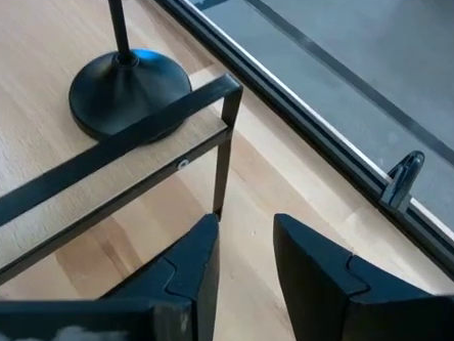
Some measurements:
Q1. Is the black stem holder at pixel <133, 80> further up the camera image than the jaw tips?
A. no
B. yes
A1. B. yes

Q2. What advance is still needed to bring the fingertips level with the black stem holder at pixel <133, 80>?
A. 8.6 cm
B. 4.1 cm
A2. A. 8.6 cm

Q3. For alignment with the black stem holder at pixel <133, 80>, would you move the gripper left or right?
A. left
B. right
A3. A. left

